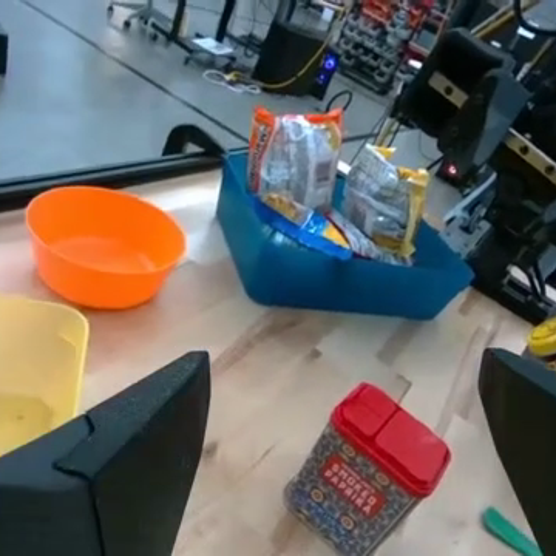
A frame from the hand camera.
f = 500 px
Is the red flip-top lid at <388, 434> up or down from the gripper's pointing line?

down

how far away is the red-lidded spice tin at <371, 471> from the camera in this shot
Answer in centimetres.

about 26.5 cm

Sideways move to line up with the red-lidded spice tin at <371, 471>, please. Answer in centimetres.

2.6 cm right

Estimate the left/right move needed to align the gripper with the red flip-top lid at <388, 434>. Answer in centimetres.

3.6 cm right

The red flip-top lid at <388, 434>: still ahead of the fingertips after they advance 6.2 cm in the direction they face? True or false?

true

